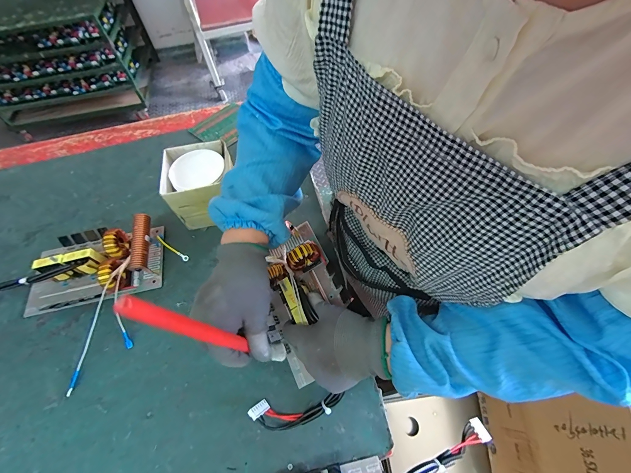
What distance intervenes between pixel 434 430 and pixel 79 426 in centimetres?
62.3

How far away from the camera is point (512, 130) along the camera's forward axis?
15.6 centimetres

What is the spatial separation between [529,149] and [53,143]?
1.026 metres

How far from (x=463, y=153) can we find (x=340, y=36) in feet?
0.389

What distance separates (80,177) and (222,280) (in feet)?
1.950

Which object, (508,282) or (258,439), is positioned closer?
(508,282)

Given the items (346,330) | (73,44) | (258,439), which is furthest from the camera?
(73,44)

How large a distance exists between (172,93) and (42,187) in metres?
2.103

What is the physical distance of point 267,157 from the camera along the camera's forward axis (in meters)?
0.346

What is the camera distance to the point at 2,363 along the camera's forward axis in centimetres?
45.6

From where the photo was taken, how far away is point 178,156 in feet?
1.667

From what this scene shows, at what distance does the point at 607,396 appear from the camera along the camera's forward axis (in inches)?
9.17

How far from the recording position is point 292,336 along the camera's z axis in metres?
0.356

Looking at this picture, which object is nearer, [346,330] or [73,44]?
[346,330]

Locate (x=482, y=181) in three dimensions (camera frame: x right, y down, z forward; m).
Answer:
(0.102, -0.034, 0.173)

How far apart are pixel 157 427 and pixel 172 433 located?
2.4 cm

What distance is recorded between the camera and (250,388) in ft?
1.349

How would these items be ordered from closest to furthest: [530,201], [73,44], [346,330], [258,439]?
[530,201], [346,330], [258,439], [73,44]

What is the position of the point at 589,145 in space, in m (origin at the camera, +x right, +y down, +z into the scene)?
(0.131, -0.044, 0.136)

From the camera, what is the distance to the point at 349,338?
303 millimetres

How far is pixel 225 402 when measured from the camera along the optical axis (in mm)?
406

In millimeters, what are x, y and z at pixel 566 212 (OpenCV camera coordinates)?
(133, -13, 150)

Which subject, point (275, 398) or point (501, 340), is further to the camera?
point (275, 398)
